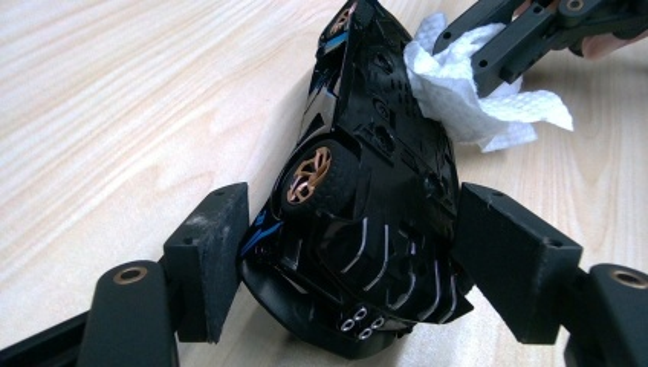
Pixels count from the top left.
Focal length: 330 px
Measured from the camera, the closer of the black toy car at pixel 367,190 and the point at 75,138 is the black toy car at pixel 367,190.
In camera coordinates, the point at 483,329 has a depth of 12.3cm.
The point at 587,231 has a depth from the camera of 15.6cm.
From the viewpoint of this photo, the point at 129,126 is 15.2cm away.
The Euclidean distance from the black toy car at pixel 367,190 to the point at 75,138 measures 13.8cm.
